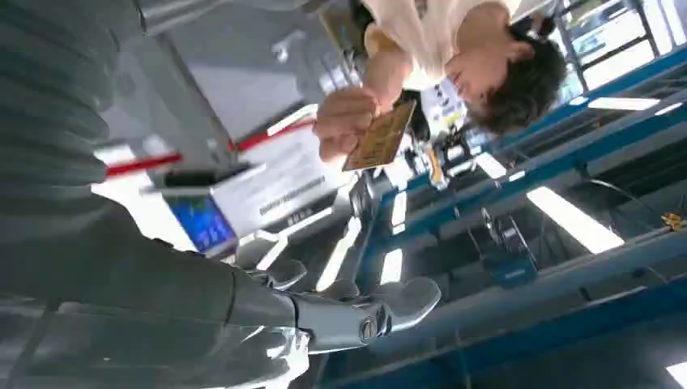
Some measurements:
proximity winner the surface at x=518, y=205 vs the surface at x=620, y=226	surface at x=620, y=226
the surface at x=443, y=113 depth (feet)	6.6
range to the surface at x=407, y=227 (feet)	14.9
the surface at x=359, y=201 depth (feet)	18.2
straight-line distance the surface at x=620, y=226 to the surface at x=155, y=92 (feet)	11.3
sensor-to-surface at x=155, y=92 distance (feet)	4.4
depth to the surface at x=259, y=187 (feet)	22.4
